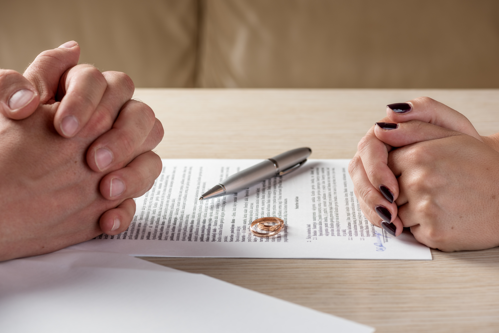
> From this photo, how wide is the silver ballpoint pen near (261, 172), in cm? Reply in plain English.
To fit around the silver ballpoint pen near (261, 172), the fingers should spread 1.2 cm.
> If I'm looking through this camera, how far away is the pair of gold rings near (267, 227), in cm? Reply in plain English.
Looking through the camera, the pair of gold rings near (267, 227) is about 42.5 cm away.
> The printed document near (233, 214) — depth, in cm? Reply in plain English.
From the lens, the printed document near (233, 214) is about 44.7 cm away.
> Looking at this photo, what's the depth of the silver ballpoint pen near (261, 172), in cm? Reply in plain English.
The silver ballpoint pen near (261, 172) lies at roughly 49.1 cm from the camera.
